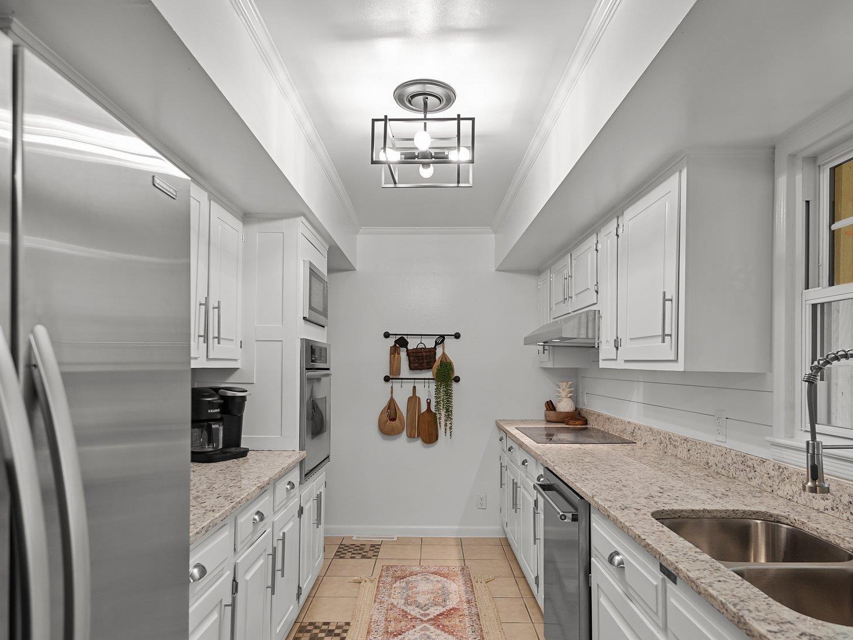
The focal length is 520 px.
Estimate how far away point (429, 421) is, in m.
4.09
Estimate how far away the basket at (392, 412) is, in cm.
409.5
